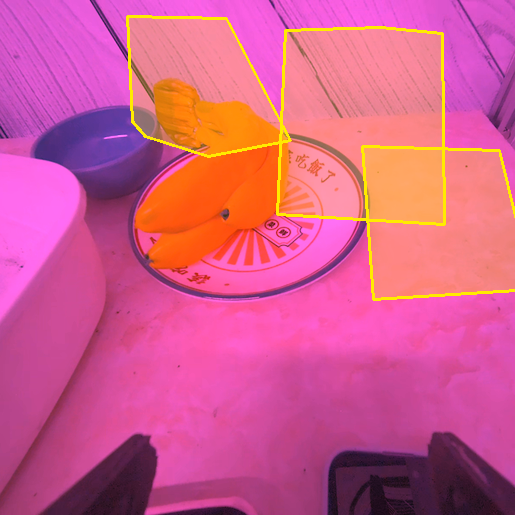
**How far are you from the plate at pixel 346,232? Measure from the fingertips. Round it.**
Roughly 16 centimeters

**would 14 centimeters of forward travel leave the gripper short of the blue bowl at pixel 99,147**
Yes

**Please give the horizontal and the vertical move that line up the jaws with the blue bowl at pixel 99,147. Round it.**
22 centimeters to the left, 6 centimeters up

